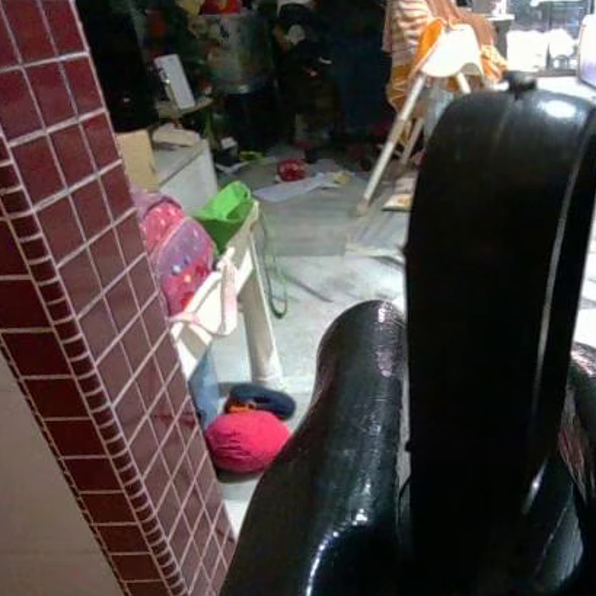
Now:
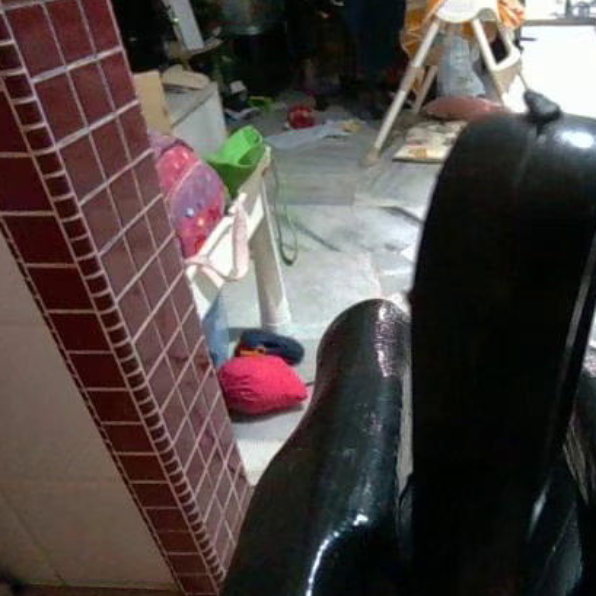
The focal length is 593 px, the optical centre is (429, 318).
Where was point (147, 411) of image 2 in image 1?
[128, 478]
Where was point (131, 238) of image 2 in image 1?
[113, 298]
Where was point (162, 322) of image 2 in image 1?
[145, 384]
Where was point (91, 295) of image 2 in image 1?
[68, 359]
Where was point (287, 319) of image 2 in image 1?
[278, 373]
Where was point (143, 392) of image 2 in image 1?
[124, 459]
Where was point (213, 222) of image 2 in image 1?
[200, 278]
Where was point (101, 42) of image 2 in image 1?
[83, 105]
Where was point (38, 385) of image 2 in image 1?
[12, 455]
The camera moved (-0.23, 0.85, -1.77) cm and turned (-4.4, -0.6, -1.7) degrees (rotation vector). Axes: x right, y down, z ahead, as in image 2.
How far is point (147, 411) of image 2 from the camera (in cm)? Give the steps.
Match in image 1: (128, 478)
Lens distortion: small
With the camera's turn undone = (128, 478) rotated by (4.4, 0.6, 1.7) degrees = (137, 421)
Parallax in x = 137 - 147 = -10 px
Pixels from centre = 137 - 429 = -292 px
Depth = (focal length * move right - pixels from centre * move ahead) / parallax = (593 * (-0.23) - (-292) * (-1.77)) / (-10) = (-136.39 - 516.84) / (-10) = -653.23 / (-10) = 65.3 cm
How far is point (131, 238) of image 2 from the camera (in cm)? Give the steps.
Match in image 1: (113, 298)
Lens distortion: small
With the camera's turn undone = (113, 298) rotated by (4.4, 0.6, 1.7) degrees = (120, 243)
Parallax in x = 120 - 131 = -11 px
Pixels from centre = 120 - 429 = -309 px
Depth = (focal length * move right - pixels from centre * move ahead) / parallax = (593 * (-0.23) - (-309) * (-1.77)) / (-11) = (-136.39 - 546.93) / (-11) = -683.32 / (-11) = 62.1 cm
